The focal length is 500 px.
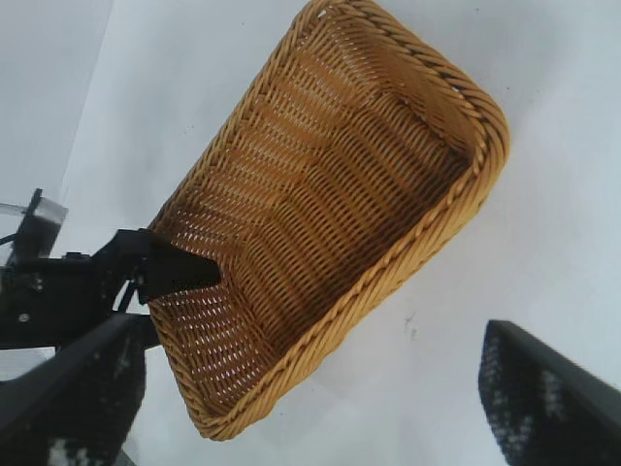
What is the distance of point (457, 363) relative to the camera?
0.320 meters

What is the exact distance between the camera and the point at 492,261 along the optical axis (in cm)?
31.6

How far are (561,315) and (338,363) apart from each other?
15.9 centimetres

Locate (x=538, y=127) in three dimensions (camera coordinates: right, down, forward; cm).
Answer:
(14.2, -5.9, 31.7)

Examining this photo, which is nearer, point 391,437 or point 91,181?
point 391,437

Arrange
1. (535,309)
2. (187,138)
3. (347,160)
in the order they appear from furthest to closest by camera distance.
1. (187,138)
2. (347,160)
3. (535,309)

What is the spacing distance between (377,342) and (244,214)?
0.500ft

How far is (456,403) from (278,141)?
8.81 inches

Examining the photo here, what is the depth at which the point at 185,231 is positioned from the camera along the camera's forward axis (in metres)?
0.400

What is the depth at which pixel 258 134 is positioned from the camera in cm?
37.3

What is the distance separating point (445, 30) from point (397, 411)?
274mm

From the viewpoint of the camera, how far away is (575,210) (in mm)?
294

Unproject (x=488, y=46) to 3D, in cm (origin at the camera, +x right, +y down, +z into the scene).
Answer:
(12.1, -12.1, 34.7)

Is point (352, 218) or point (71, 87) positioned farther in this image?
point (71, 87)

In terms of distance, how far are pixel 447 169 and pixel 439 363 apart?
0.130m

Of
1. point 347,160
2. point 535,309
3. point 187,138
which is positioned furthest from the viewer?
point 187,138

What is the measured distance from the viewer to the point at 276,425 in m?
0.398

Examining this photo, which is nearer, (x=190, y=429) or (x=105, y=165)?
(x=190, y=429)

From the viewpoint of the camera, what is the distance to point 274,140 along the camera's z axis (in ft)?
1.257

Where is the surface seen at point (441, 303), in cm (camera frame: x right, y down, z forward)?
(8.5, 5.5, 33.2)

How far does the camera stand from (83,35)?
2.148 ft

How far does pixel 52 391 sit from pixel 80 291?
254mm

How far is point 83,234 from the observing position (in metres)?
0.630
